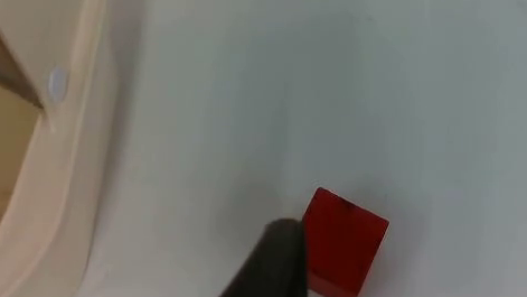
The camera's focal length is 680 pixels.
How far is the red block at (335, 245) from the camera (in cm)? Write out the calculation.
True size: about 6.0 cm
Edge pixels: (313, 290), (355, 205)
Size in pixels = sqrt((355 - 313)^2 + (290 - 205)^2) = 95 px
Depth = focal length * true size / size in pixels = 680 * 6.0 / 95 = 42.9 cm
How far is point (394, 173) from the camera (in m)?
0.482
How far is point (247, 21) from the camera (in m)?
0.527
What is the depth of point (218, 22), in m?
0.525
